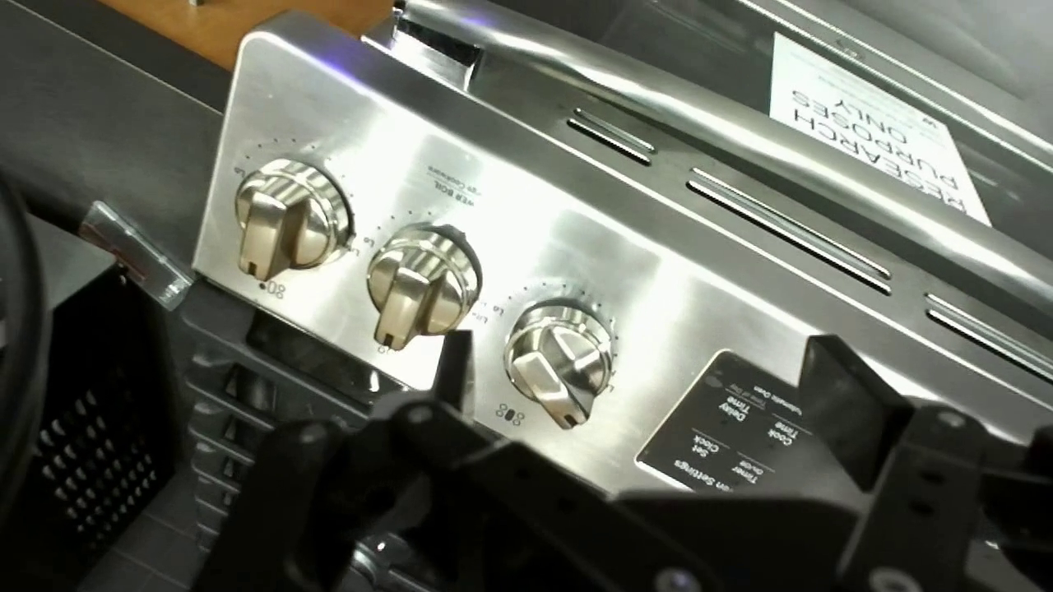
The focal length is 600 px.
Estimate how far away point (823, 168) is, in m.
0.34
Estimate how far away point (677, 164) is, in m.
0.33
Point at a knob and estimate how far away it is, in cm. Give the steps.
Position in the image: (294, 215)
Opposite edges: (271, 161), (303, 268)
Size in the image = √((303 − 271)² + (268 − 161)²) = 112 px
Real size ≈ 5.1 cm
Distance = focal length × real size ÷ size in the image = 600 × 5.1 ÷ 112 = 27.3 cm
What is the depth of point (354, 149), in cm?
27.1
